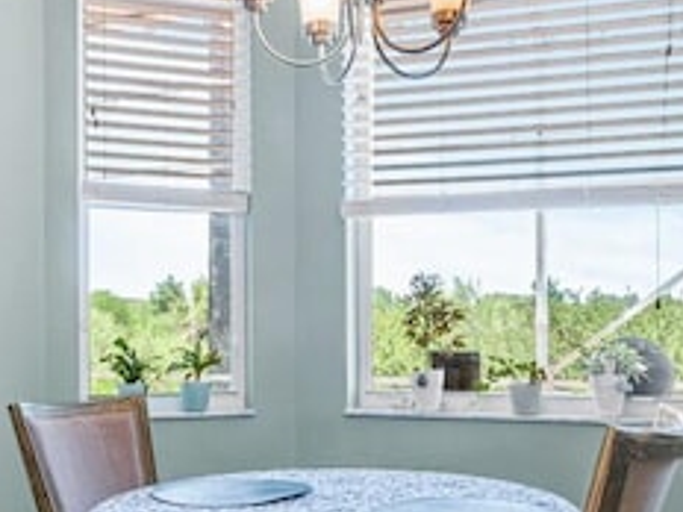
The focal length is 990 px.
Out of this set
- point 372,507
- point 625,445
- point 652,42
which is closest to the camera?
point 625,445

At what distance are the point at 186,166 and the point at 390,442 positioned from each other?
1257mm

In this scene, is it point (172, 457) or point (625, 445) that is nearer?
point (625, 445)

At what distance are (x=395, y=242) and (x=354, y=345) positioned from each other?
1.34 ft

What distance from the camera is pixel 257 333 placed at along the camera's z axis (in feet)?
12.0

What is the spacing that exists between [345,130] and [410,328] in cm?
76

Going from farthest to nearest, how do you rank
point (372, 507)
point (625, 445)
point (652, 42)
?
point (652, 42) > point (372, 507) > point (625, 445)

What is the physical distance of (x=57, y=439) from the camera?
2347 mm

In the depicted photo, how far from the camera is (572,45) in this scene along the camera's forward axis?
3460 mm

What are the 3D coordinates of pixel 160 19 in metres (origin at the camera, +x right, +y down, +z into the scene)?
(-0.67, -0.87, 3.71)

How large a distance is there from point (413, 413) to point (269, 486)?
128 cm

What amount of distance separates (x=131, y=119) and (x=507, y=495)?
210 centimetres

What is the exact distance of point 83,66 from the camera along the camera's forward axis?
3577 millimetres

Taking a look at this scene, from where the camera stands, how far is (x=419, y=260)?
365 centimetres

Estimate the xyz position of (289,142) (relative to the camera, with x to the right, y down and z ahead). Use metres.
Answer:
(-0.20, -0.42, 3.74)

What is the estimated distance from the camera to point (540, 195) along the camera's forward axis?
11.3 feet

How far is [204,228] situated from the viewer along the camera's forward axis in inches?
147

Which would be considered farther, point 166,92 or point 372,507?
point 166,92

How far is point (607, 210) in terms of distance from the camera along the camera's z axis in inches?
134

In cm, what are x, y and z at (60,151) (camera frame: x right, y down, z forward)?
(-99, -36, 348)

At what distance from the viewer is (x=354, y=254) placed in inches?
146

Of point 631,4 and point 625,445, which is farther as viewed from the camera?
point 631,4

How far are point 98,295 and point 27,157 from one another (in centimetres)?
55
